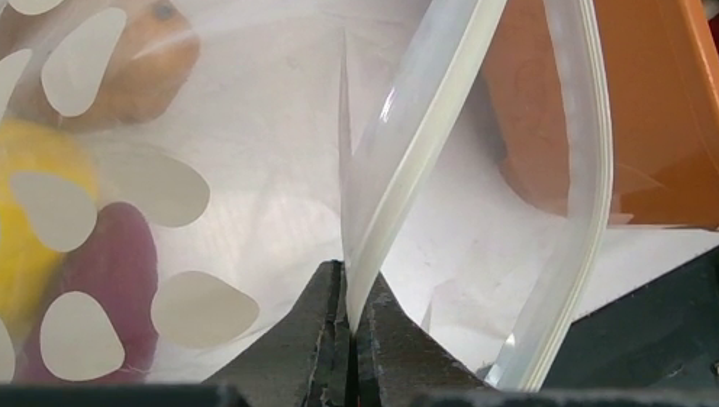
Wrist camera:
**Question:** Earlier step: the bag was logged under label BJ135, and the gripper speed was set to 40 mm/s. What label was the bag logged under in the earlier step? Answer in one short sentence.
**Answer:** The bag was logged under label BJ135.

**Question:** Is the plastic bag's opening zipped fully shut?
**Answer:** No, it's open.

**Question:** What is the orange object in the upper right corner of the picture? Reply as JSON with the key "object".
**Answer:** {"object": "plastic bin"}

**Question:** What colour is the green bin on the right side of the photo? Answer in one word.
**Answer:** Orange

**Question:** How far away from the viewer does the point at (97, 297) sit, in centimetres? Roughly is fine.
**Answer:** 28 centimeters

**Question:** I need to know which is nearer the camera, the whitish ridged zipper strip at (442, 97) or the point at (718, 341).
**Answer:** The whitish ridged zipper strip at (442, 97)

